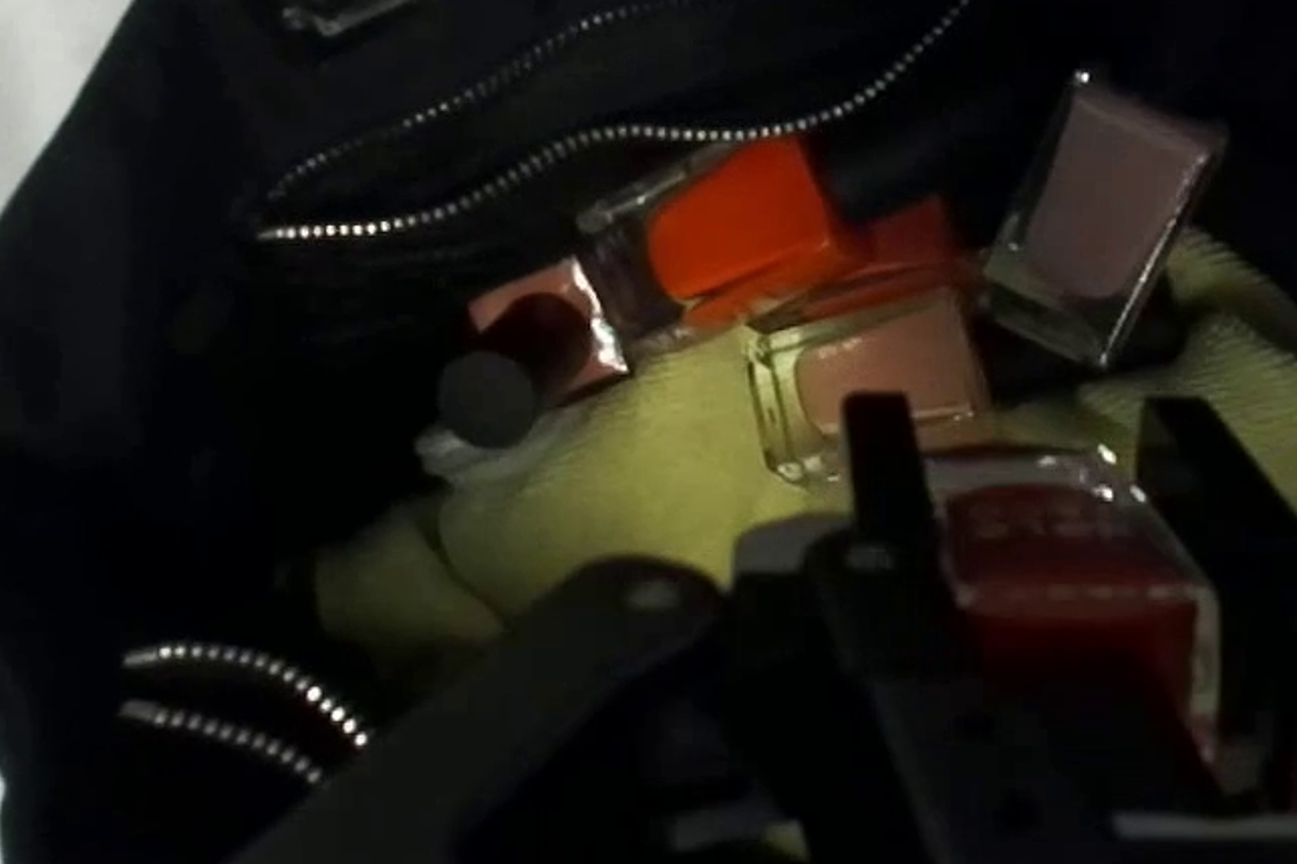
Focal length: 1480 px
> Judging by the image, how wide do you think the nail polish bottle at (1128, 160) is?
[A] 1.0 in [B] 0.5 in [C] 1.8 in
[A] 1.0 in
